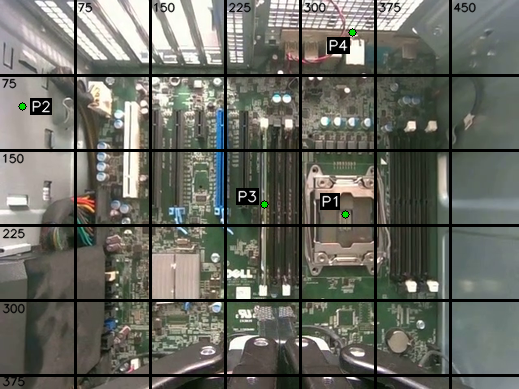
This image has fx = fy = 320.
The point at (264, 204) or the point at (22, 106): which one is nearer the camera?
the point at (22, 106)
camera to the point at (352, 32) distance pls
roughly 10.8 in
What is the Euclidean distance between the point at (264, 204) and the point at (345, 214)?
roughly 3.0 in
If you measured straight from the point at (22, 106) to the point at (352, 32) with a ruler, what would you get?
roughly 10.3 in
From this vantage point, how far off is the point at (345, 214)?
roughly 11.9 in
